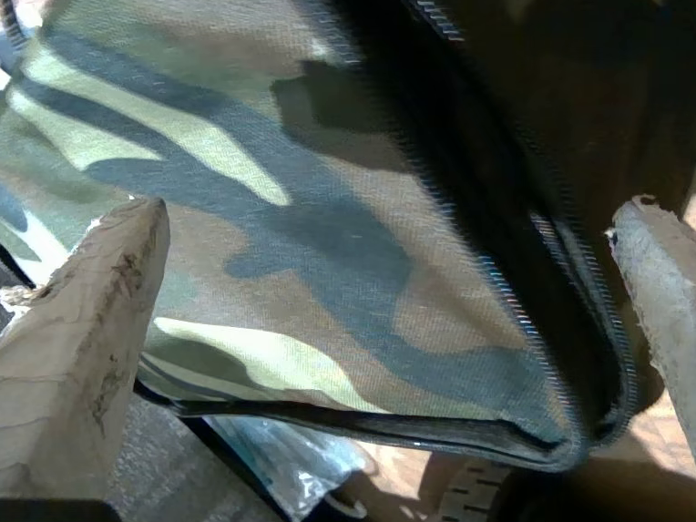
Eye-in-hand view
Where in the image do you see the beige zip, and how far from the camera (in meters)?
can't see any beige zip
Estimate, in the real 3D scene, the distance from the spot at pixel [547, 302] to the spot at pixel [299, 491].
0.712 m
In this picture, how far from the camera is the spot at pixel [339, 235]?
0.172 m
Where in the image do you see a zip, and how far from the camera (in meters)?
[563, 258], 0.158 m
